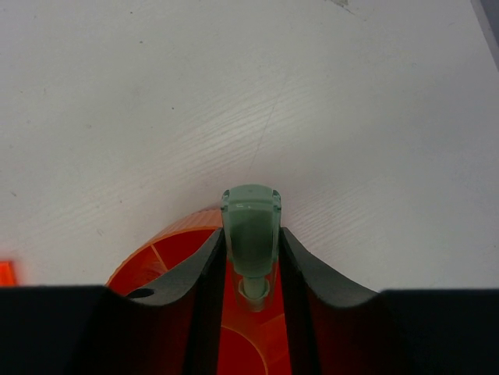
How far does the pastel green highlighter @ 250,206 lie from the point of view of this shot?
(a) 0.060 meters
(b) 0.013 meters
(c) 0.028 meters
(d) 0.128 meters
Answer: (d)
